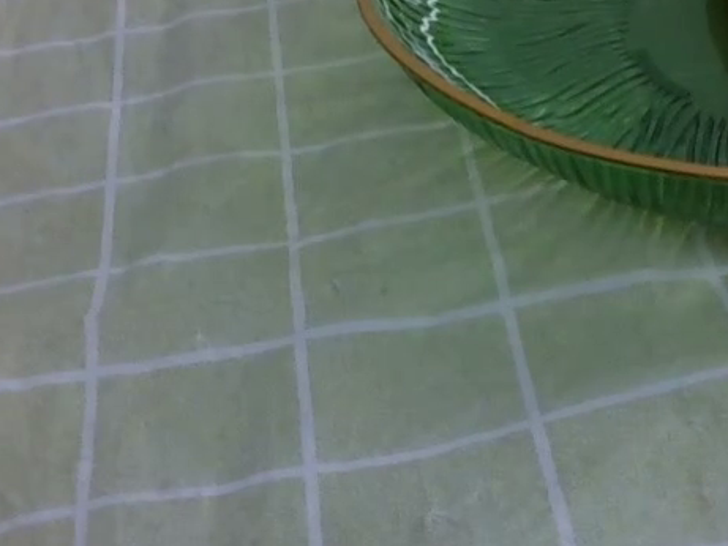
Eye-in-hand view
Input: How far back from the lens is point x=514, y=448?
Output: 11.5 inches.
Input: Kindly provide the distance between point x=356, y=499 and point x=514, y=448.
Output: 1.3 inches.
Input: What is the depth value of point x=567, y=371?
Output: 12.0 inches.
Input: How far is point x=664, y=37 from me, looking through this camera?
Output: 15.7 inches.
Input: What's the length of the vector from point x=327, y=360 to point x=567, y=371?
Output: 2.1 inches.
